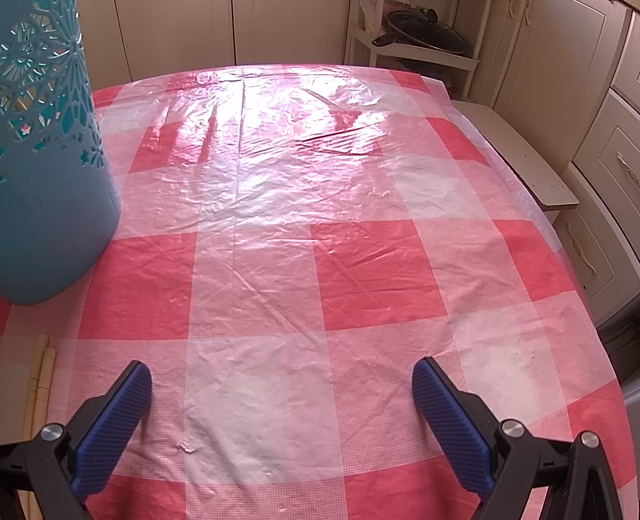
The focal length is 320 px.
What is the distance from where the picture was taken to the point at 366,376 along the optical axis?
4.44 inches

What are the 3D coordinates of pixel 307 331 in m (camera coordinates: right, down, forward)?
(-0.005, 0.028, 0.122)

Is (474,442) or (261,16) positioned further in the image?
(261,16)

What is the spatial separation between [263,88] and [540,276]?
0.811 feet

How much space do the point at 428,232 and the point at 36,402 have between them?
0.671 ft

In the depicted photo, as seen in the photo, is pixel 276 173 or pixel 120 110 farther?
pixel 120 110

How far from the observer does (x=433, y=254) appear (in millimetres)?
150

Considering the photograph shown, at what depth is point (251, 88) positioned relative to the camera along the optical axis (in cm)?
24.1

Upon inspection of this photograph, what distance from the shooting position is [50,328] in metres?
0.106

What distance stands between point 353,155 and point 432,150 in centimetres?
6.1

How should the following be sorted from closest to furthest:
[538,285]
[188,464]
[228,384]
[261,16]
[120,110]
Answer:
[188,464], [228,384], [538,285], [120,110], [261,16]

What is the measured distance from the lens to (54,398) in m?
0.088

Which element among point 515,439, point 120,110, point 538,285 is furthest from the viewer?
point 120,110

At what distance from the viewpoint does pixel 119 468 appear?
0.079 meters

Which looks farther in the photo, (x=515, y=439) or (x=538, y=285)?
(x=538, y=285)

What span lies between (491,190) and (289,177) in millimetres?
134

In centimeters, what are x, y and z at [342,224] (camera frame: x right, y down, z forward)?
(1.1, -1.8, 15.7)

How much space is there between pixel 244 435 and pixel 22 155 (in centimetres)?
12.8

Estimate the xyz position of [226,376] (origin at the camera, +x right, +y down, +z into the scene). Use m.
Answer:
(-0.034, 0.043, 0.108)

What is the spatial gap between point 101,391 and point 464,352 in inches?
5.88

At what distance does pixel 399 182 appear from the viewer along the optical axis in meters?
0.181

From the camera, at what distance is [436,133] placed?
8.75 inches

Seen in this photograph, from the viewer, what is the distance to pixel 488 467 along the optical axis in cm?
5.8
